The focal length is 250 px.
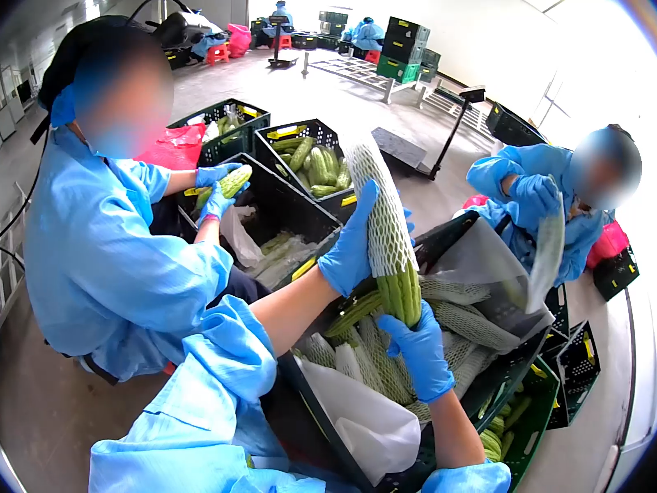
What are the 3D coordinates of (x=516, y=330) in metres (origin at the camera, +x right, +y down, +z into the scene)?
(0.520, 0.225, 0.526)

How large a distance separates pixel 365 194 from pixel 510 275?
19.00 inches

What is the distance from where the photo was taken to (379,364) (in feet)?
1.91

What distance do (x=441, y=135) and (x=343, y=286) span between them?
236.2 cm

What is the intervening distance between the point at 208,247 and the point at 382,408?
45.7cm

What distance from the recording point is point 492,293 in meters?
0.62

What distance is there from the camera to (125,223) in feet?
0.87

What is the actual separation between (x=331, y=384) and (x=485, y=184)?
614 millimetres

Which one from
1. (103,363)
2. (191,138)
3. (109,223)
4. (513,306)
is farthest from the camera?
(191,138)

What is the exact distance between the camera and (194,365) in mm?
227

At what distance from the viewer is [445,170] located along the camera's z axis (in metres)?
1.71

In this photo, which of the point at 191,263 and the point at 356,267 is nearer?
the point at 356,267

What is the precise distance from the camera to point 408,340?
305 millimetres

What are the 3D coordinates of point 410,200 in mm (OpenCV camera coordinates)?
(519, -293, 1530)

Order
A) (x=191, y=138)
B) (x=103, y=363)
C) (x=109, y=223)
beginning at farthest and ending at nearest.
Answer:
(x=191, y=138), (x=103, y=363), (x=109, y=223)

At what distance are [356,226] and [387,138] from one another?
1.57m

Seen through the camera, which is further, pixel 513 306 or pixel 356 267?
pixel 513 306

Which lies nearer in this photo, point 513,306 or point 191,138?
point 513,306

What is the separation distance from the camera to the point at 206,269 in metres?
0.44

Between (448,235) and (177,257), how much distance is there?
642 mm

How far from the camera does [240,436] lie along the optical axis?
37.0 cm

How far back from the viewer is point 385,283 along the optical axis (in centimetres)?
33.5

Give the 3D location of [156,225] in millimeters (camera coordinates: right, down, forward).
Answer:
(-530, -66, 651)
